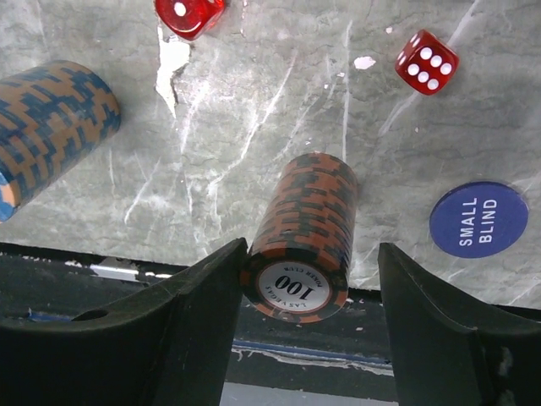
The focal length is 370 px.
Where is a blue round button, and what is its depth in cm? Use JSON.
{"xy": [478, 216], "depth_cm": 18.4}
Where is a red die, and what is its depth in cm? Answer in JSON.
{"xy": [427, 61], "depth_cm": 13.2}
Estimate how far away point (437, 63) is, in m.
0.13
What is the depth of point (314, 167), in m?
0.16
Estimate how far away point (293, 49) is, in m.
0.15
